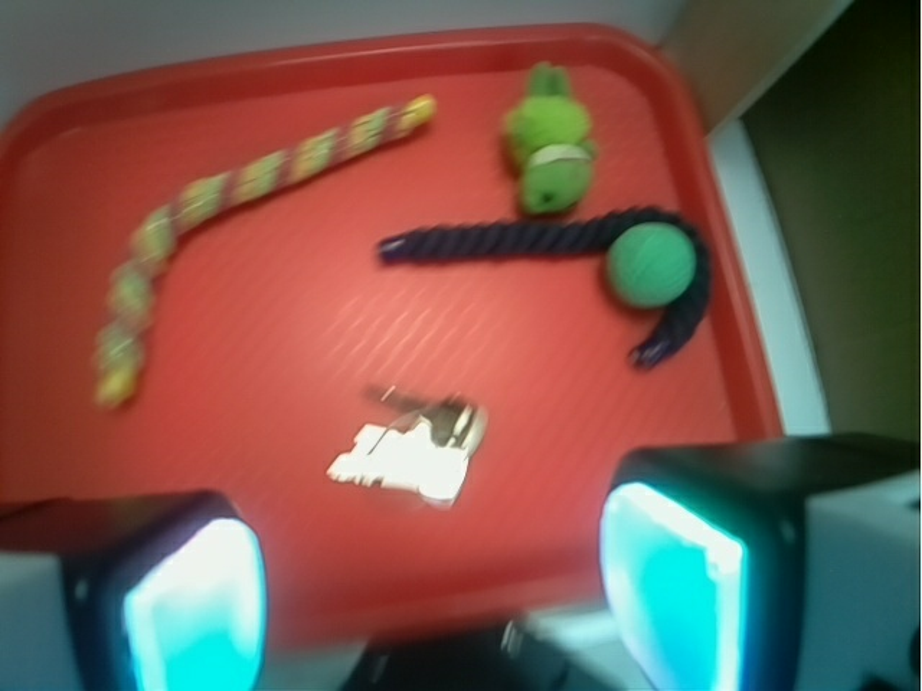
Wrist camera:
<question>What width must the gripper clear to close on the teal yarn ball?</question>
<answer>4 cm.</answer>
<question>What distance separates the red tray from the camera?</question>
<answer>24 cm.</answer>
<question>What distance is the teal yarn ball from the camera at?</question>
<answer>22 cm.</answer>
